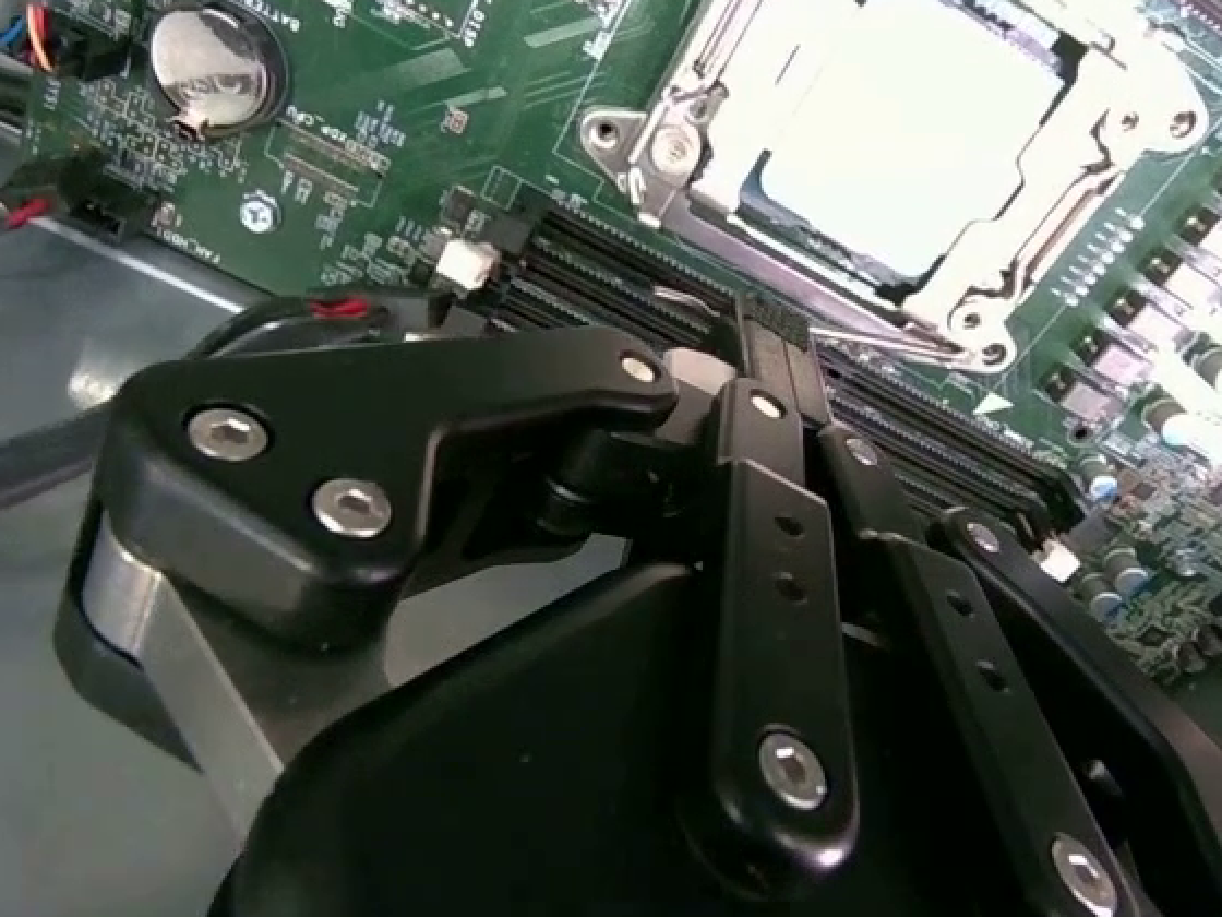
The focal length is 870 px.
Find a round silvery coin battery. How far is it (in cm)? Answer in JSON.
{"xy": [212, 68], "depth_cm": 15.0}
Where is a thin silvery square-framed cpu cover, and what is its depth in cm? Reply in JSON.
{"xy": [716, 42], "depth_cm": 14.8}
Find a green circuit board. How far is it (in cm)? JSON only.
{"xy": [424, 105], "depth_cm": 16.0}
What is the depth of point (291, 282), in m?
0.177
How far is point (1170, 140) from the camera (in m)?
0.162
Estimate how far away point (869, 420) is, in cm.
19.1
